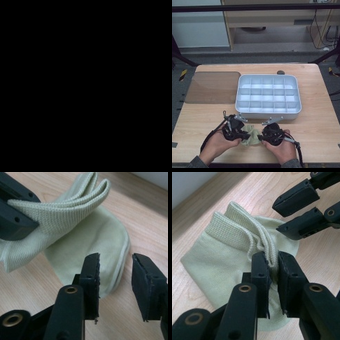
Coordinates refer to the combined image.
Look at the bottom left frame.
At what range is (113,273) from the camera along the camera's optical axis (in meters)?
0.109

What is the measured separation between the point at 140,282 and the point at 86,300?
0.102ft

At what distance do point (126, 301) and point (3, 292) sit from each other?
0.125 meters

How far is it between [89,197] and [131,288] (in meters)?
0.078

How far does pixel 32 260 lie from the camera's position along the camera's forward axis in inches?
6.59

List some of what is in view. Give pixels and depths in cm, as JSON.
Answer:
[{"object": "sock", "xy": [94, 238], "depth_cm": 14.0}]

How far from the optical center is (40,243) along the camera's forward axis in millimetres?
117

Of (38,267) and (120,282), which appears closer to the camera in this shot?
(120,282)

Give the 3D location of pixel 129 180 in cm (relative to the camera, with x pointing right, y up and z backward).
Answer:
(5.0, 8.3, -16.0)

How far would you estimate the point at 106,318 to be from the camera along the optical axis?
0.123 meters

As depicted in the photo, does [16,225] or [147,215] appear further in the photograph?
[147,215]

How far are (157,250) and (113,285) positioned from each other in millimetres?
52

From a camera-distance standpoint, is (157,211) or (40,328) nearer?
(40,328)

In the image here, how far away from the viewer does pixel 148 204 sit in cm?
14.3

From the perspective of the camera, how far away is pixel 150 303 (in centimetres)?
7.0

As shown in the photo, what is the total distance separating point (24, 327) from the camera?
5.5 centimetres

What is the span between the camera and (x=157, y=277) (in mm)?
68

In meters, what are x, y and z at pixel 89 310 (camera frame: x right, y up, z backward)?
(0.003, -0.027, -0.075)
